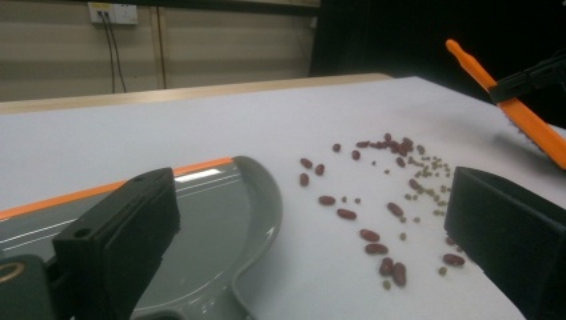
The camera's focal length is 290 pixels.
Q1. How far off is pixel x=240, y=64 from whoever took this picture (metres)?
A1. around 1.571 metres

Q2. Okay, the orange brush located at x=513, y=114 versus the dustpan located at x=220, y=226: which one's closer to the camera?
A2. the dustpan

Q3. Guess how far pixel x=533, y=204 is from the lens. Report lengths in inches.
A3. around 2.6 inches

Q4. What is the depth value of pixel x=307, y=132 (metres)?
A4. around 0.368 metres

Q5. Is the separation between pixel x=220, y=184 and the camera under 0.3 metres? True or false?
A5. true

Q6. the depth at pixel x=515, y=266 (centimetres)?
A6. around 6.8 centimetres

